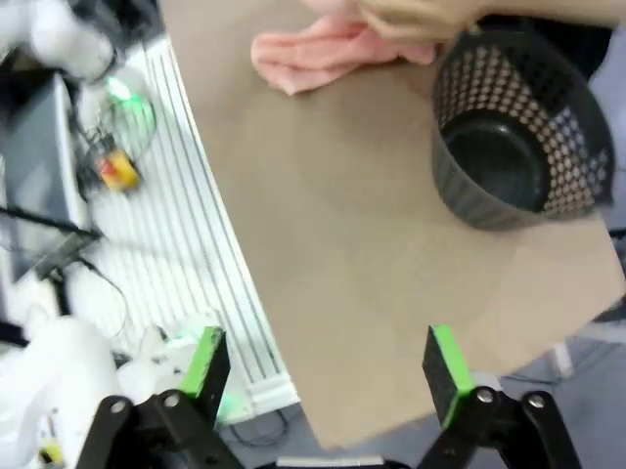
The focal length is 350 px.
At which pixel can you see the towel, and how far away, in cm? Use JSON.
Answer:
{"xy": [313, 54], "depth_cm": 57.2}

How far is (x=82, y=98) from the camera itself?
0.816 metres

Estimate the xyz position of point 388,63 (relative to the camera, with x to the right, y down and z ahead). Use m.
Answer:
(0.138, -0.329, 0.586)

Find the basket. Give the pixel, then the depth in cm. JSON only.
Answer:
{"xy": [517, 138], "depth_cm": 51.1}

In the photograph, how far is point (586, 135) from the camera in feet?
1.202

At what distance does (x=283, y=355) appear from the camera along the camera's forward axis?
1.783 ft

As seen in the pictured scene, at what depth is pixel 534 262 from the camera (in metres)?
0.495

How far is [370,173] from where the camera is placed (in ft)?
1.839

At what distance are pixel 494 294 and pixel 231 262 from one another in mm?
514

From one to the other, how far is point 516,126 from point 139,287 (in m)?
0.851

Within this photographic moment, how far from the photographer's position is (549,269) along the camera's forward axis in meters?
0.489

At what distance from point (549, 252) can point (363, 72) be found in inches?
17.80

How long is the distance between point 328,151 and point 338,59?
0.166m

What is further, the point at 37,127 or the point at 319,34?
the point at 37,127

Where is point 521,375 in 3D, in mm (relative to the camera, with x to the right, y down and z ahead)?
(892, 578, 1260)

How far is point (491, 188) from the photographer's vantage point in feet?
1.711

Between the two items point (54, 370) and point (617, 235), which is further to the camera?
point (617, 235)

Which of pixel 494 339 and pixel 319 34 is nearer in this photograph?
pixel 494 339

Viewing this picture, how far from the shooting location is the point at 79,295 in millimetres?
796
